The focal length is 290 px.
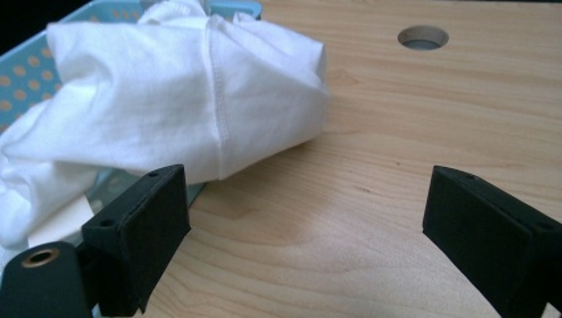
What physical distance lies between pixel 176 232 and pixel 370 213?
0.470ft

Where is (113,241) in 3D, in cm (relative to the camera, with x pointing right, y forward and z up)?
(-3.5, 6.1, -1.8)

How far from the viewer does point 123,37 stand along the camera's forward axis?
0.133 meters

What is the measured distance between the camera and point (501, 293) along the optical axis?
6.8 centimetres

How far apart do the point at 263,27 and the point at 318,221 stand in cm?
13.5

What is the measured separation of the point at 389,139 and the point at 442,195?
0.494ft

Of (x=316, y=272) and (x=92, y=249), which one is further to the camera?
(x=316, y=272)

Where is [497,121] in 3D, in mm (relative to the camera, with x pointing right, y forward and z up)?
(170, 224, 29)

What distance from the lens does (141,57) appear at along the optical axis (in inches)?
5.10

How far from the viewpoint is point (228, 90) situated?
14.7cm

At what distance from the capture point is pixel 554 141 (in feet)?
0.674

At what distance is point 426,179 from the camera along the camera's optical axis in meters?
0.204

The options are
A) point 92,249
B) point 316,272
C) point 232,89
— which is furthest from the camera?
point 316,272

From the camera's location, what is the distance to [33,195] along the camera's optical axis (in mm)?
120

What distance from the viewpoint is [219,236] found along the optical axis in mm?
202

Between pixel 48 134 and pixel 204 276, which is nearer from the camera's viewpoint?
pixel 48 134

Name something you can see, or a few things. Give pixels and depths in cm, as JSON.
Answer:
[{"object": "table", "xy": [351, 131], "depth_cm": 24.2}]

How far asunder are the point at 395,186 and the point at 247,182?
110 millimetres
